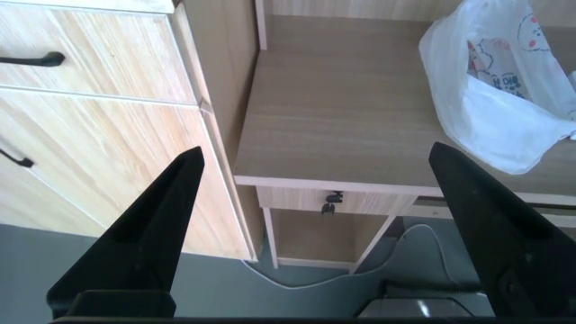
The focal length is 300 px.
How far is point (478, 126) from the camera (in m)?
0.42
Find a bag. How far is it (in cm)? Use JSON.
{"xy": [504, 99], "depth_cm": 37.9}
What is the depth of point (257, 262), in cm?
108.0
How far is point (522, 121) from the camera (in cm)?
40.4
